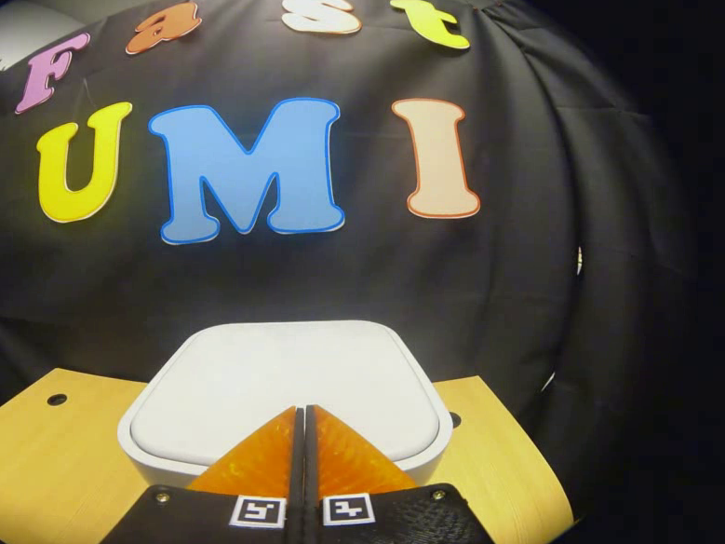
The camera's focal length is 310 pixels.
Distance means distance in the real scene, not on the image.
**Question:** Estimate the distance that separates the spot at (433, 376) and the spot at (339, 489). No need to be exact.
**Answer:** 62 centimeters

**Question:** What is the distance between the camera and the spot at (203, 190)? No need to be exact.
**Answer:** 43 centimeters

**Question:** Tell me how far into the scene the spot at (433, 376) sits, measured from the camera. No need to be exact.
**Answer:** 63 centimeters

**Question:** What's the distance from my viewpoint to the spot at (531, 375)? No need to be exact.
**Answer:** 67 centimeters

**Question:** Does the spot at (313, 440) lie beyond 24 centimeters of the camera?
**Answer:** No

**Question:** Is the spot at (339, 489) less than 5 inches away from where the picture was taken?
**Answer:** Yes

